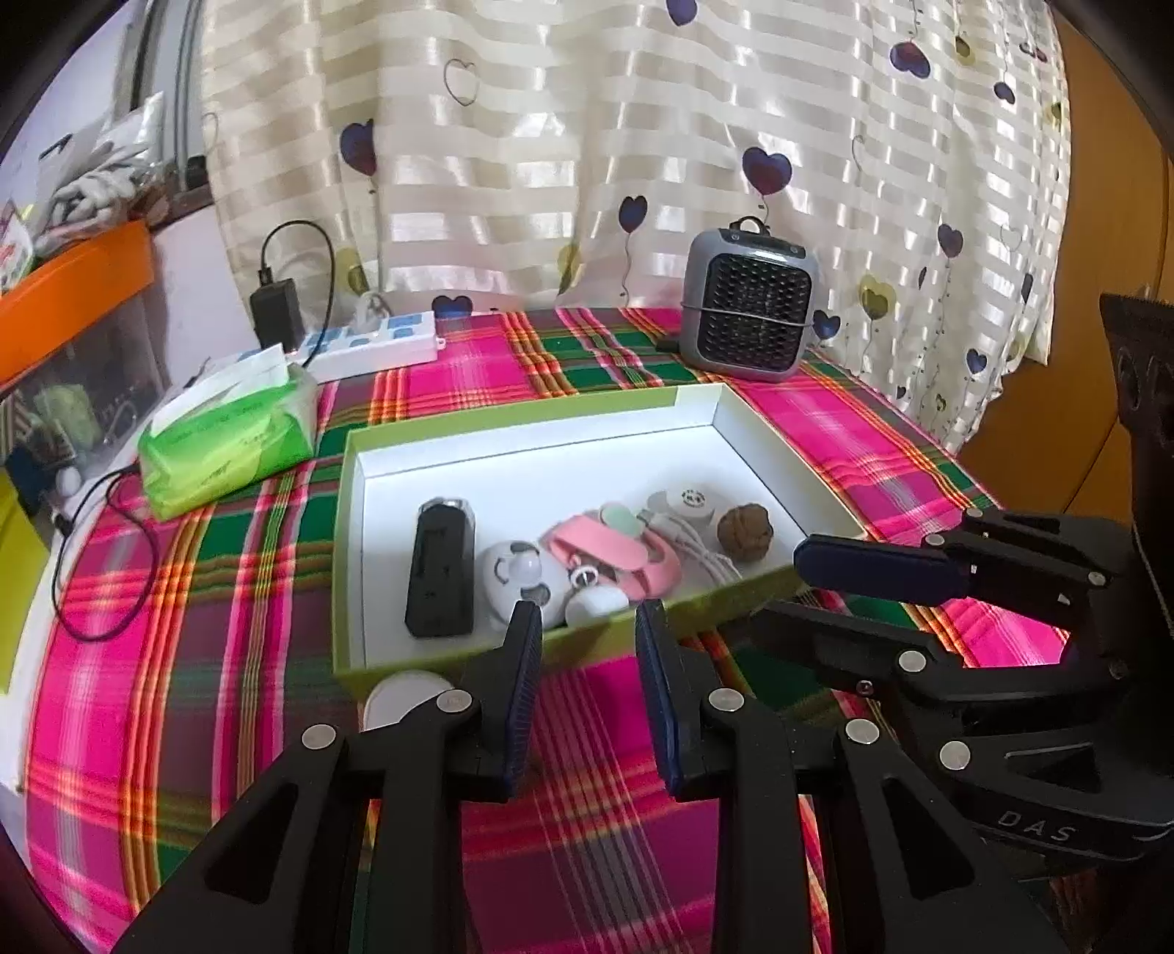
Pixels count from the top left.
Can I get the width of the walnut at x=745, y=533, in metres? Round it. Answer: Maybe 0.03m.
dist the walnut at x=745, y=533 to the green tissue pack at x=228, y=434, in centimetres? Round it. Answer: Roughly 32cm.
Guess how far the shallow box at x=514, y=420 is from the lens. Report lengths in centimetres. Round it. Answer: Estimated at 26cm.
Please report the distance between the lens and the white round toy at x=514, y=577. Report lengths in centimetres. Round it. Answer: The depth is 18cm.
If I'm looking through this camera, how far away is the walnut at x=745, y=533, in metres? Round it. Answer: I'd say 0.21m.
